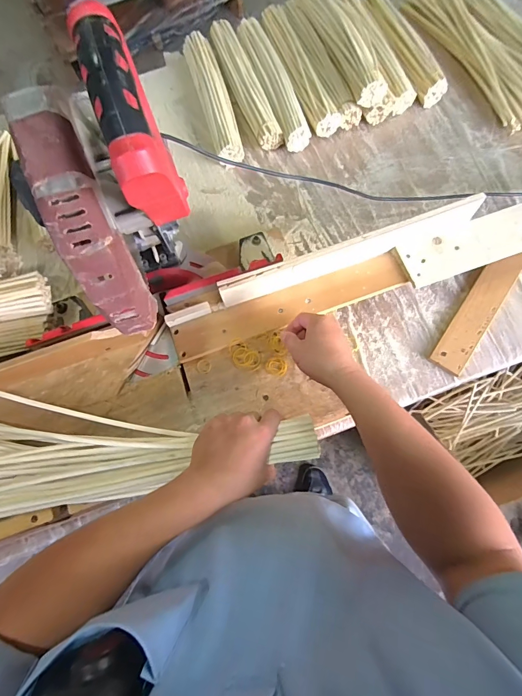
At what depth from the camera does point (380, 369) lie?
685 millimetres

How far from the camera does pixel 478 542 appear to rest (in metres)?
0.33

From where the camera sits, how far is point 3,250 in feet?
2.04

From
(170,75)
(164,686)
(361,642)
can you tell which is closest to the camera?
(164,686)

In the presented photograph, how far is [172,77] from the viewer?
3.085 ft

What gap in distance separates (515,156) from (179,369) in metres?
0.85

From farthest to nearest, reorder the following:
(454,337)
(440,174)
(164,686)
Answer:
1. (440,174)
2. (454,337)
3. (164,686)

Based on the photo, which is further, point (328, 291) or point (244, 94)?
point (244, 94)

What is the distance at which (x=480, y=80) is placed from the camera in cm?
85.7

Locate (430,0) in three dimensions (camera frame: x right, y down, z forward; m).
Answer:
(0.425, -0.868, 0.924)

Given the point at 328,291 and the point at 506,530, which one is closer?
the point at 506,530

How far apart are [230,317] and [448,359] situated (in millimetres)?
401

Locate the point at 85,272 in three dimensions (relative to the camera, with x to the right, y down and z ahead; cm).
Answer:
(-15.2, -6.6, 31.9)

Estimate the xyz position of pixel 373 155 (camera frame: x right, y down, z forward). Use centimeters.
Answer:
(25.5, -43.6, 83.6)

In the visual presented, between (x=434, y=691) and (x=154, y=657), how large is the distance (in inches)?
6.40

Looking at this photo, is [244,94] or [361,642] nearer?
[361,642]

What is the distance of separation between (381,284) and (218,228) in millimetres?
386

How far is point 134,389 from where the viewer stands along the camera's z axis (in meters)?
0.57

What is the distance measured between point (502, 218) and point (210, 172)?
0.59m

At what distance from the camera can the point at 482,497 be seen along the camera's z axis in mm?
342

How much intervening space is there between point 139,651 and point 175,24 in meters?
2.58

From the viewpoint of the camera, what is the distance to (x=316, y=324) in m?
0.49

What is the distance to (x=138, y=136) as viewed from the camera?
0.827 feet
